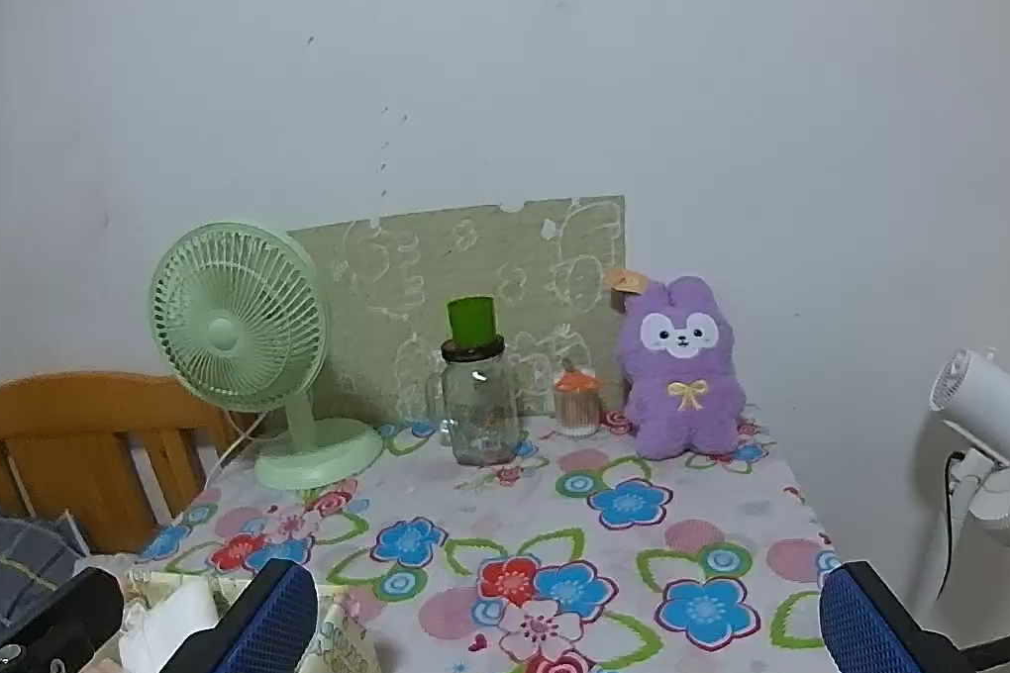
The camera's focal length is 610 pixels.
Question: Cutting the print down the middle and keeping only the right piece, would you still have most of the purple plush toy?
(A) no
(B) yes
Answer: B

Question: Would the purple plush toy get closer to the centre if the camera's view shifted right?
(A) yes
(B) no
Answer: A

